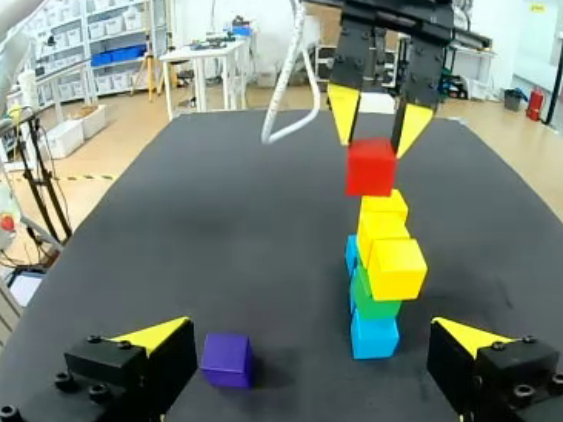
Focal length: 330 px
- If a push sent the yellow cube at (397, 267) sliding toward the purple cube at (226, 362), which direction would it head from the camera's viewpoint, right or left?
- Left.
- As the camera sees it, on which side, left or right, is the yellow cube at (397, 267) free to be touched without a sideways swipe also catching the purple cube at (226, 362)?
- Right.
- Want the red cube at (369, 154) farther from the image centre? Push it from which side, left or right?
- Left.
- Trimming the image upward from its lower edge, which of the red cube at (369, 154) or the yellow cube at (397, 267) is the last to be trimmed off?
- The red cube.
